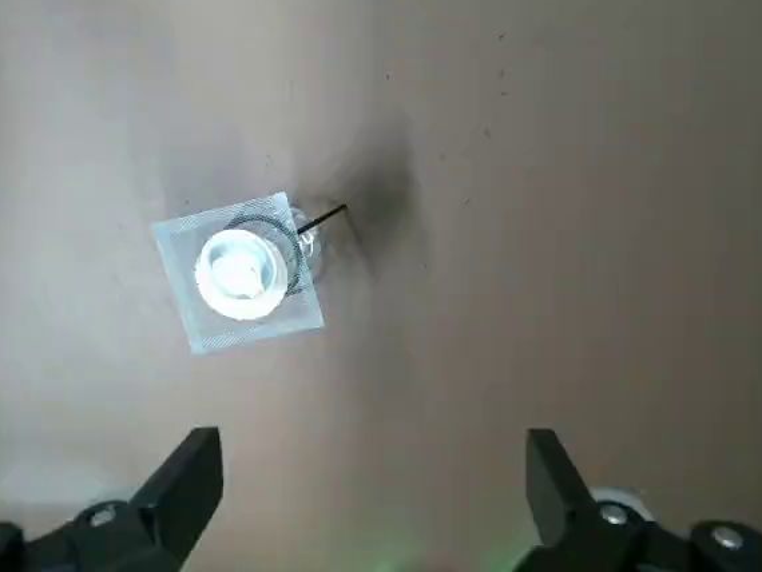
how far forward along the approach axis is the modeling clay sample seen at (x=241, y=275) relative to the finger tips
Options: 12 inches | 20 inches
12 inches
how far forward along the approach axis is the white crucible seen at (x=215, y=281) relative to the finger tips
Options: 3 inches | 6 inches | 26 inches | 12 inches
12 inches
Which way should the end effector shift to line up with the modeling clay sample seen at (x=241, y=275), left or right?
Options: left | right
left
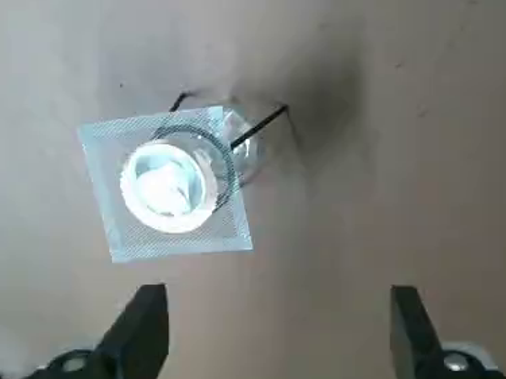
how far forward along the approach axis is the crucible seen at (x=132, y=159) relative to the finger tips
Options: 8 inches | 11 inches
11 inches
how far forward along the approach axis is the modeling clay sample seen at (x=166, y=185) relative to the finger tips
Options: 18 inches | 11 inches
11 inches
Which way should the end effector shift to line up with the crucible seen at (x=132, y=159), left or right?
Options: left | right
left
